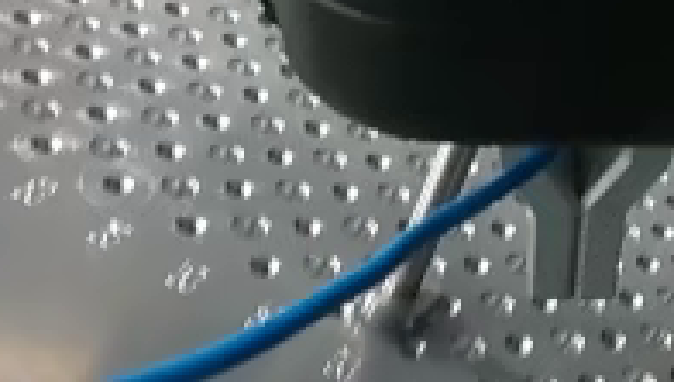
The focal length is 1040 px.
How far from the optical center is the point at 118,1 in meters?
0.33

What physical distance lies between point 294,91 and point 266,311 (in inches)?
3.70

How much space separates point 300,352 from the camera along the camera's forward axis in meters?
0.23

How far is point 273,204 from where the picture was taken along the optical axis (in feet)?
0.87

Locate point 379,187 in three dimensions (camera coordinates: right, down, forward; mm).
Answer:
(12, -1, 284)

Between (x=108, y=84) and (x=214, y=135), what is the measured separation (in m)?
0.03

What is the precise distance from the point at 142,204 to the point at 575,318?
10.9 cm

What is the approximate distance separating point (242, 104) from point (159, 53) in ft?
0.10

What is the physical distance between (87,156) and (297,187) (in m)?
0.05

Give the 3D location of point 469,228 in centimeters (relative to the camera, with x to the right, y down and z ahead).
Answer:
(3.5, 1.0, 28.0)

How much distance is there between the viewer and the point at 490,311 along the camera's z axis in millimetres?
260

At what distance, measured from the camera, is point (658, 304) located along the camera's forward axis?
10.80 inches

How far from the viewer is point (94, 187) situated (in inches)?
10.01

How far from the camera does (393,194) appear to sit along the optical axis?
28.5 centimetres

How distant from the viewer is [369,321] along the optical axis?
24.1 centimetres

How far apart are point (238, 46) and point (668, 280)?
0.14m

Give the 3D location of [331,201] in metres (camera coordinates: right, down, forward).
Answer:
(-0.001, 0.003, 0.273)

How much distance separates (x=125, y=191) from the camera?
256mm
